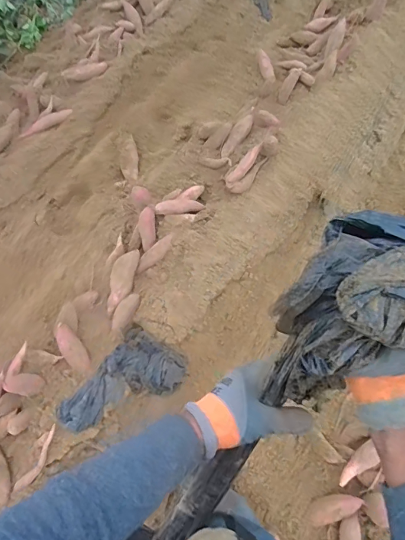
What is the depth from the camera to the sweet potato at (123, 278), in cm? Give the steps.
Edge pixels: (127, 252), (111, 314)
Physical size parallel to the image plane ~ 25.7 cm
Apparent size = sqrt((127 - 111)**2 + (314 - 252)**2) = 64 px
Focal length ~ 390 px
Distance from the camera = focal length * physical size / apparent size = 390 * 25.7 / 64 = 156.6 cm
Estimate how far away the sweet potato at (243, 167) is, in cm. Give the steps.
Edge pixels: (262, 144), (225, 184)
Physical size parallel to the image plane ~ 23.2 cm
Apparent size = sqrt((262 - 225)**2 + (184 - 144)**2) = 54 px
Distance from the camera = focal length * physical size / apparent size = 390 * 23.2 / 54 = 167.6 cm
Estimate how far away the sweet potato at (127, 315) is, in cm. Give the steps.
Edge pixels: (134, 293), (115, 333)
Physical size parallel to the image plane ~ 17.4 cm
Apparent size = sqrt((134 - 115)**2 + (333 - 293)**2) = 44 px
Distance from the camera = focal length * physical size / apparent size = 390 * 17.4 / 44 = 154.2 cm
